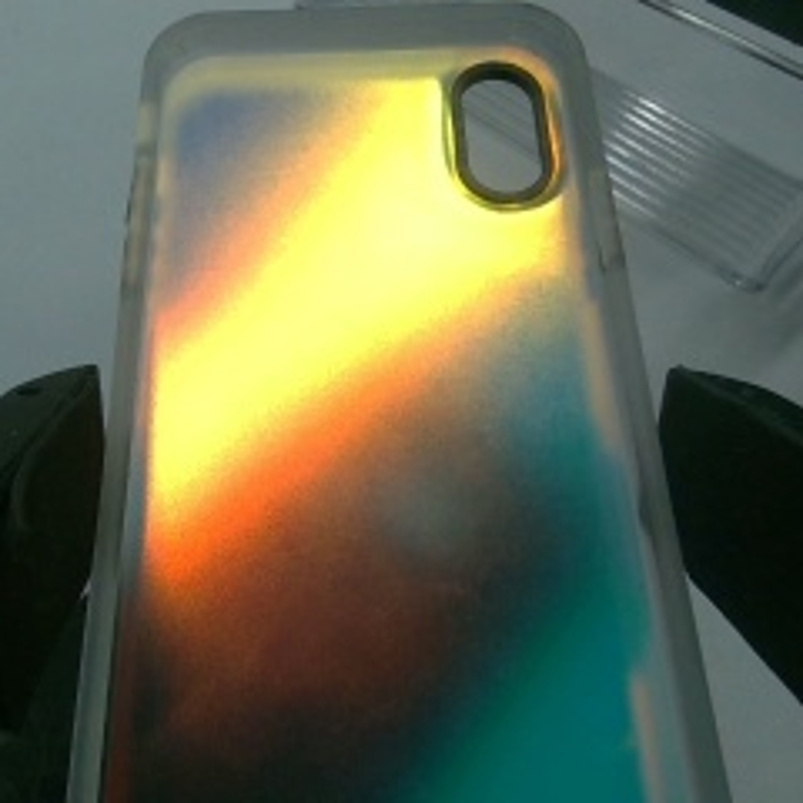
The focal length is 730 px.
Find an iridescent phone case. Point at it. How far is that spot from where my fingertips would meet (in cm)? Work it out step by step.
Where the fingertips would meet: at (369, 414), depth ≈ 11.2 cm
Iridescent phone case: at (389, 627), depth ≈ 7.9 cm
Ahead = object depth - fingertip depth = 7.9 - 11.2 = -3.3 cm
Right of the fingertips ≈ -0.1 cm
Down from the fingertips ≈ 2.2 cm
Straight-line distance = √(ahead² + right² + down²) = √((-3.3)² + (-0.1)² + 2.2²) = 4.0 cm
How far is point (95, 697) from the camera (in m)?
0.078
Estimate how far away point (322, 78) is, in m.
0.107
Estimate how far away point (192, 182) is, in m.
0.101
